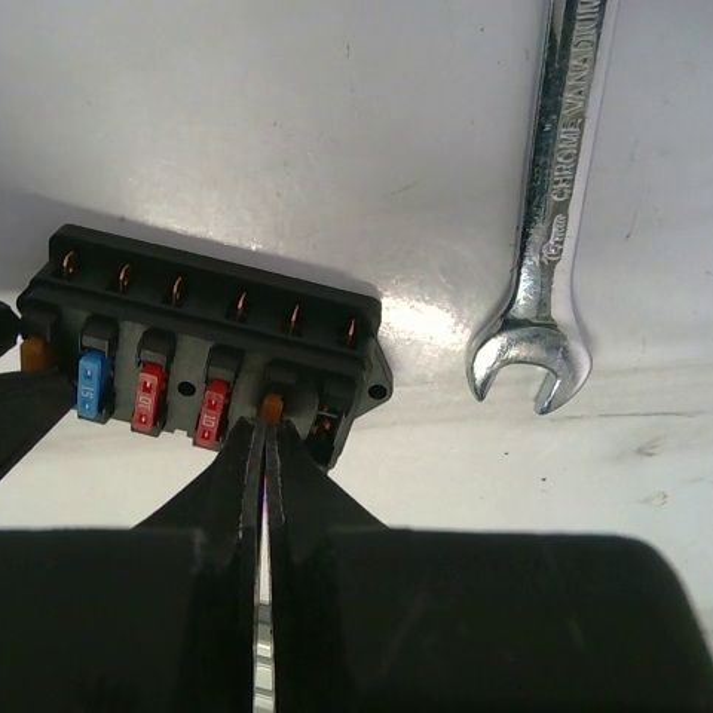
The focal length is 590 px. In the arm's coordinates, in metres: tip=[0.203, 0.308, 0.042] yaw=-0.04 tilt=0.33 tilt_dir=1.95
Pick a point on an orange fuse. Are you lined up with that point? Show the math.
Orange fuse: pixel (274, 404)
Going straight down, the gripper lands at: (260, 407)
Offset right in the picture ≈ 0.005 m
Offset up in the picture ≈ 0.006 m
Picture right, in the arm's axes = (cos(yaw), sin(yaw)) = (cos(-0.04), sin(-0.04)) = (0.999, -0.040)
Picture up, in the arm's axes = (-sin(yaw), cos(yaw)) = (0.040, 0.999)
Move = offset right · picture right + offset up · picture up = 0.005 · (0.999, -0.040) + 0.006 · (0.040, 0.999) = (0.005, 0.006) m
Target = tip + move = (0.203, 0.308) + (0.005, 0.006) = (0.208, 0.314) m
Length of the move = √(0.005² + 0.006²) = 0.008 m
Lined up (within 0.02 m)? 0.008 < 0.02, so yes
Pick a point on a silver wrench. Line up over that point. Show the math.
Silver wrench: pixel (545, 195)
Going straight down, the gripper lands at: (260, 407)
Offset right in the picture ≈ 0.068 m
Offset up in the picture ≈ 0.052 m
Picture right, in the arm's axes = (cos(yaw), sin(yaw)) = (cos(-0.04), sin(-0.04)) = (0.999, -0.040)
Picture up, in the arm's axes = (-sin(yaw), cos(yaw)) = (0.040, 0.999)
Move = offset right · picture right + offset up · picture up = 0.068 · (0.999, -0.040) + 0.052 · (0.040, 0.999) = (0.070, 0.049) m
Target = tip + move = (0.203, 0.308) + (0.070, 0.049) = (0.273, 0.357) m
Length of the move = √(0.070² + 0.049²) = 0.085 m
Lined up before moving (within 0.02 m)? 0.085 ≥ 0.02, so no
